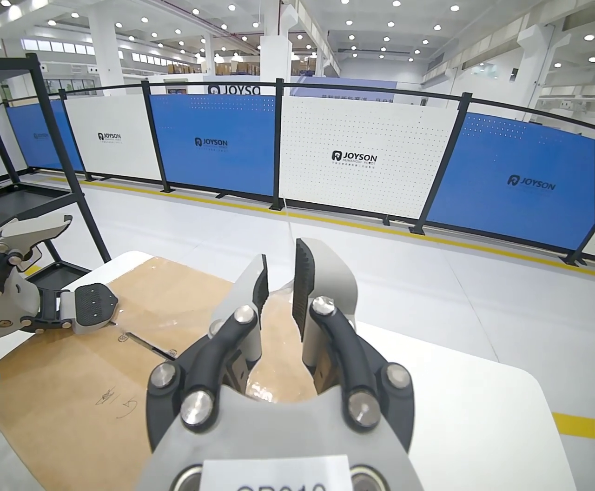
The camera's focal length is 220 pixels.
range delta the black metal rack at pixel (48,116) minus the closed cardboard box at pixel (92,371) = 0.3 meters
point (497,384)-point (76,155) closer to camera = Point (497,384)
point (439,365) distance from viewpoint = 0.4 meters
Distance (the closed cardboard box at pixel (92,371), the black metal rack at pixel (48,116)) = 0.7 meters
